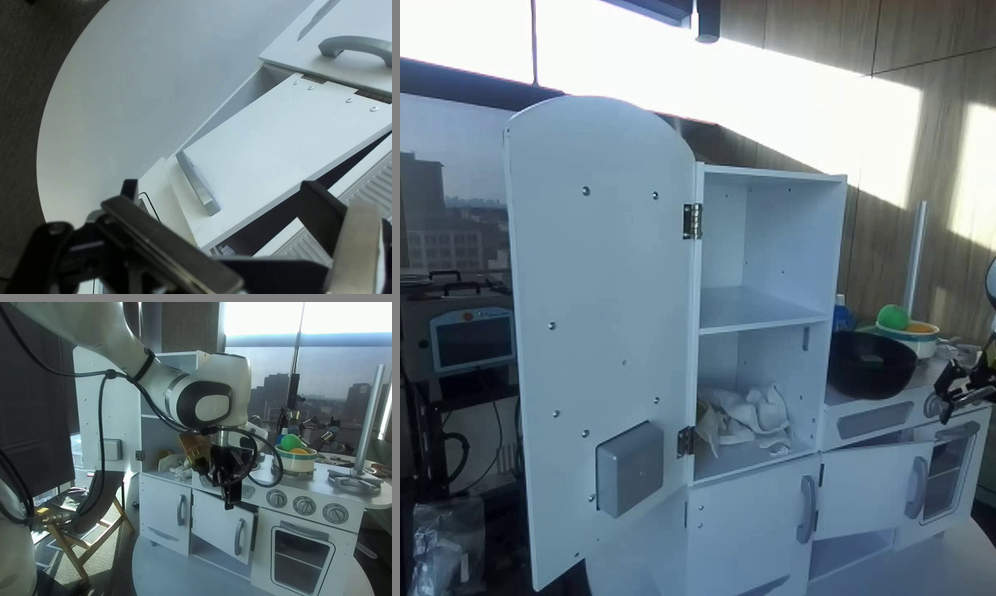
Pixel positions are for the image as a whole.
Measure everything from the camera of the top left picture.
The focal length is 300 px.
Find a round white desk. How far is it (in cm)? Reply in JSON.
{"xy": [97, 122], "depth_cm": 55.9}
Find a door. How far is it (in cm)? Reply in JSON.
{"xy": [267, 151], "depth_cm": 34.0}
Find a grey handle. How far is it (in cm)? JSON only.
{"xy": [200, 185], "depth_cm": 32.2}
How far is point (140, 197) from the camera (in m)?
0.532
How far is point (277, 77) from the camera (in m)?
0.517
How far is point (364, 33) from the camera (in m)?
0.380
